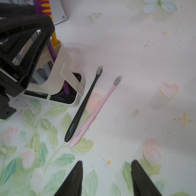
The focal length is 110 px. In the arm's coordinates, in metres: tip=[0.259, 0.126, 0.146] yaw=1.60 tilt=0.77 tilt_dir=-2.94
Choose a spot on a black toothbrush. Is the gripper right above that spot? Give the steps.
Black toothbrush: at (84, 104)
Spot straight below the gripper: (118, 149)
Error right in the picture ≈ -0.079 m
Error up in the picture ≈ 0.090 m
Picture right, in the arm's axes = (cos(yaw), sin(yaw)) = (cos(1.60), sin(1.60)) = (-0.029, 1.000)
Picture up, in the arm's axes = (-sin(yaw), cos(yaw)) = (-1.000, -0.029)
Move = error right × picture right + error up × picture up = -0.079 × (-0.029, 1.000) + 0.090 × (-1.000, -0.029) = (-0.088, -0.082) m
Goal = tip + move = (0.259, 0.126) + (-0.088, -0.082) = (0.171, 0.044) m
Length of the move = √((-0.088)² + (-0.082)²) = 0.120 m
Lined up (within 0.02 m)? 0.120 ≥ 0.02, so no
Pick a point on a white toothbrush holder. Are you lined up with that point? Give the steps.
White toothbrush holder: at (62, 79)
Spot straight below the gripper: (118, 149)
Error right in the picture ≈ -0.089 m
Error up in the picture ≈ 0.110 m
Picture right, in the arm's axes = (cos(yaw), sin(yaw)) = (cos(1.60), sin(1.60)) = (-0.029, 1.000)
Picture up, in the arm's axes = (-sin(yaw), cos(yaw)) = (-1.000, -0.029)
Move = error right × picture right + error up × picture up = -0.089 × (-0.029, 1.000) + 0.110 × (-1.000, -0.029) = (-0.107, -0.092) m
Goal = tip + move = (0.259, 0.126) + (-0.107, -0.092) = (0.152, 0.034) m
Length of the move = √((-0.107)² + (-0.092)²) = 0.141 m
Lined up (within 0.02 m)? 0.141 ≥ 0.02, so no
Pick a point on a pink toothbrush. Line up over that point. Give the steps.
Pink toothbrush: at (93, 113)
Spot straight below the gripper: (118, 149)
Error right in the picture ≈ -0.055 m
Error up in the picture ≈ 0.070 m
Picture right, in the arm's axes = (cos(yaw), sin(yaw)) = (cos(1.60), sin(1.60)) = (-0.029, 1.000)
Picture up, in the arm's axes = (-sin(yaw), cos(yaw)) = (-1.000, -0.029)
Move = error right × picture right + error up × picture up = -0.055 × (-0.029, 1.000) + 0.070 × (-1.000, -0.029) = (-0.068, -0.057) m
Goal = tip + move = (0.259, 0.126) + (-0.068, -0.057) = (0.191, 0.069) m
Length of the move = √((-0.068)² + (-0.057)²) = 0.089 m
Lined up before moving (within 0.02 m)? 0.089 ≥ 0.02, so no
